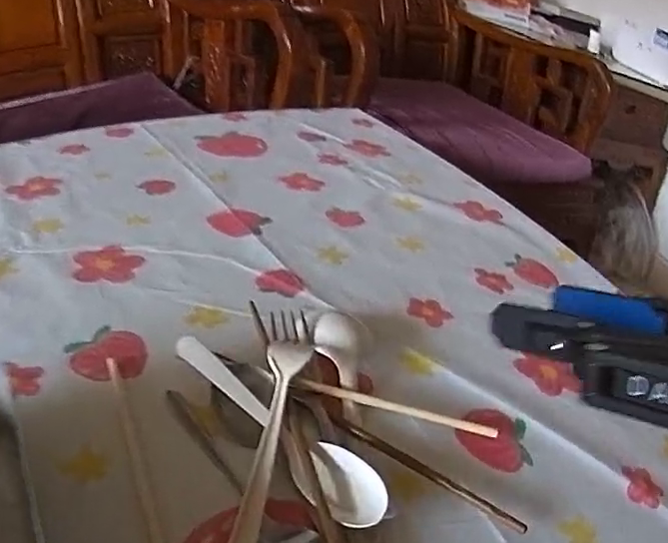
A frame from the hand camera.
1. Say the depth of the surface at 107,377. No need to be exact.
It's 338 mm away.
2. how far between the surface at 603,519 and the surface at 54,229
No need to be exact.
About 462 mm.
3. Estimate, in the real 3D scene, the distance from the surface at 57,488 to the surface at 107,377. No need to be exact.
That's roughly 86 mm.
